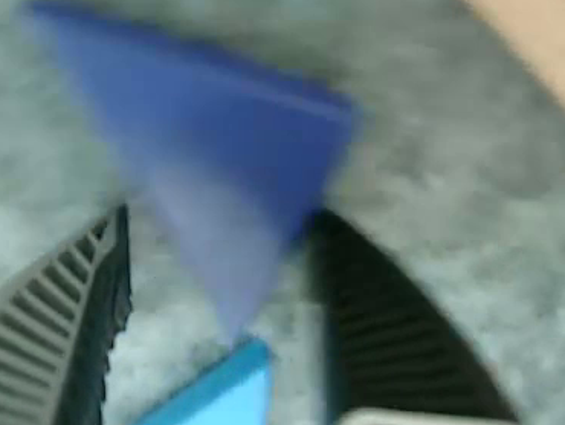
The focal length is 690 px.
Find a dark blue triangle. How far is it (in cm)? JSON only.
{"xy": [232, 142], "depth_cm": 10.1}
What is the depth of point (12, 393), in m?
0.08
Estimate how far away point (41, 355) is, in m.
0.09
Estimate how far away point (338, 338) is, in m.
0.09
